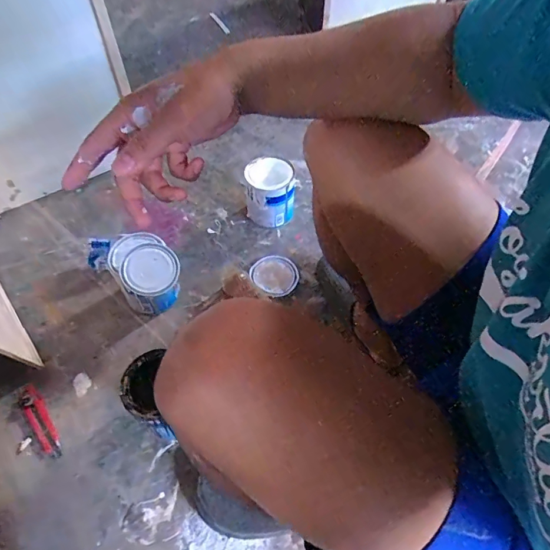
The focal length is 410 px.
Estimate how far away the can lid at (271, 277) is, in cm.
89.1
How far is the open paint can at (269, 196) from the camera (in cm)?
95.3
